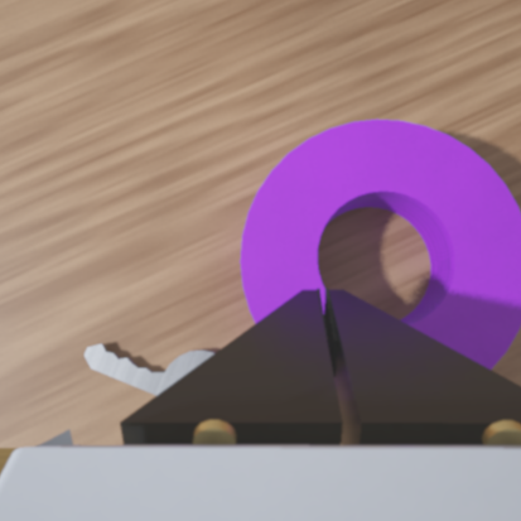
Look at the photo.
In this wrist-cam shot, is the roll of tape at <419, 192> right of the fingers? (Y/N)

Y

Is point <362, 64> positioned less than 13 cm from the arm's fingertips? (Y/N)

Y

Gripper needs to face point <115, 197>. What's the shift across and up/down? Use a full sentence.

For a straight-on approach to point <115, 197>, shift the end effector 5.3 cm left and 0.6 cm up.

